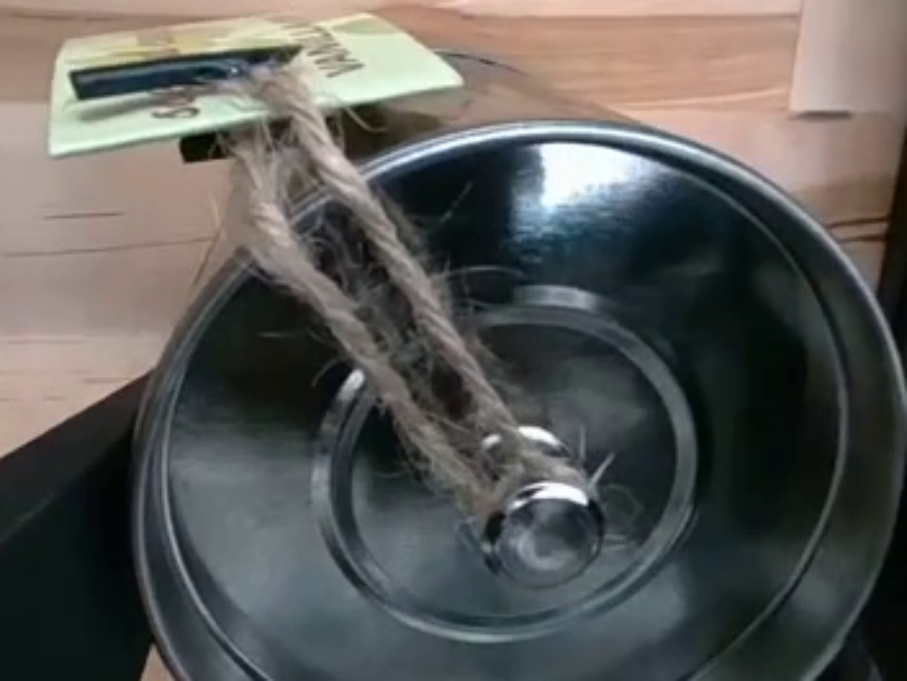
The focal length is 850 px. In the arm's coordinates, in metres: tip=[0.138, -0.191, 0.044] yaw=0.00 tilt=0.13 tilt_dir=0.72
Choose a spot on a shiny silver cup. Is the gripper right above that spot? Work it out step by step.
Shiny silver cup: pixel (748, 448)
Going straight down, the gripper lands at: (491, 395)
Offset right in the image: about 0.022 m
Offset up in the image: about 0.004 m
Image right, in the arm's axes = (cos(yaw), sin(yaw)) = (cos(0.00), sin(0.00)) = (1.000, 0.000)
Image up, in the arm's axes = (-sin(yaw), cos(yaw)) = (0.000, 1.000)
Move = offset right * image right + offset up * image up = 0.022 * (1.000, 0.000) + 0.004 * (0.000, 1.000) = (0.022, 0.004) m
New position = tip + move = (0.138, -0.191) + (0.022, 0.004) = (0.160, -0.187) m
Length of the move = sqrt(0.022^2 + 0.004^2) = 0.022 m
Lined up (within 0.02 m)? 0.022 >= 0.02, so no
